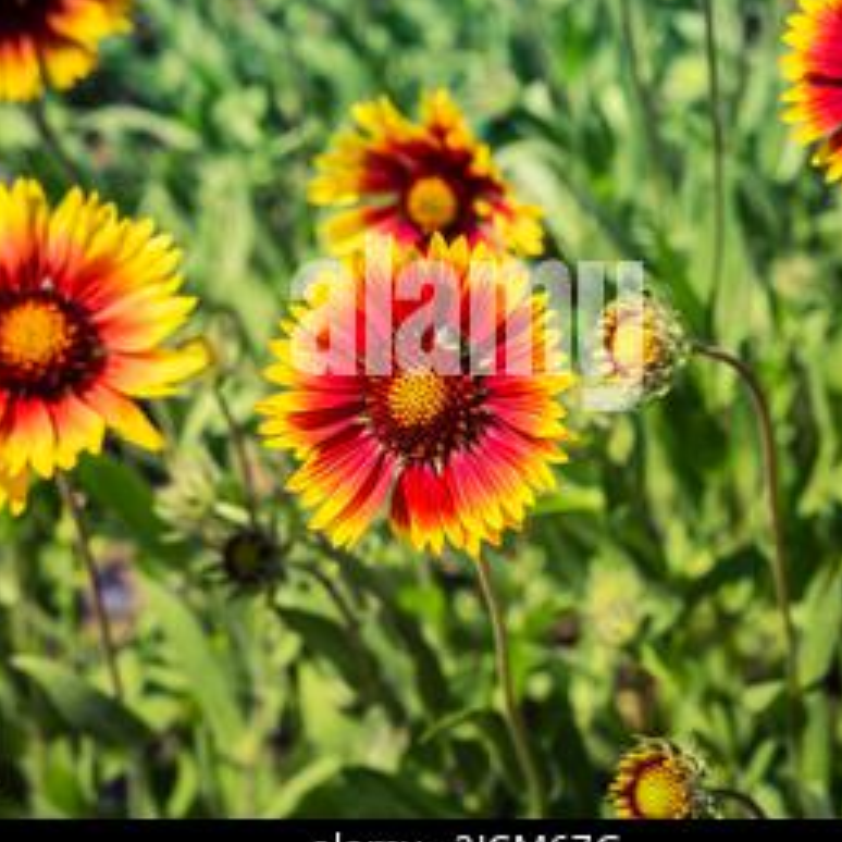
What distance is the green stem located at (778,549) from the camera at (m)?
Approximately 0.386 m
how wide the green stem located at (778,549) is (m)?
Approximately 0.002 m
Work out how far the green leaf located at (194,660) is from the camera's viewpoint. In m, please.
Approximately 0.473 m
